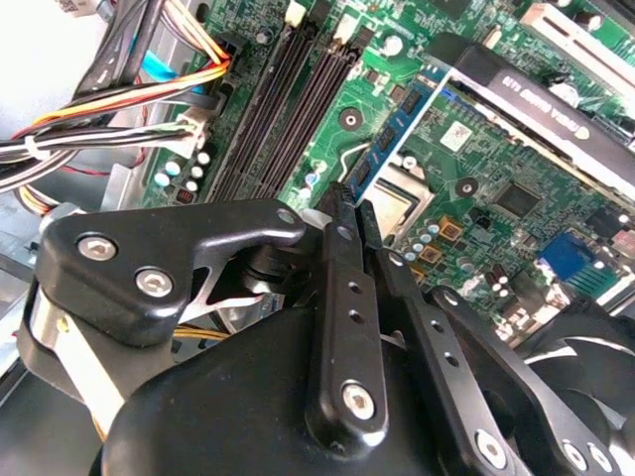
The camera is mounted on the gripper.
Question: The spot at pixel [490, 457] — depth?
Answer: 6.4 cm

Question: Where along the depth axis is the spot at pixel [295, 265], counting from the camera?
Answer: 11.6 cm

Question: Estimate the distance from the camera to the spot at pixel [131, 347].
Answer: 7.1 cm

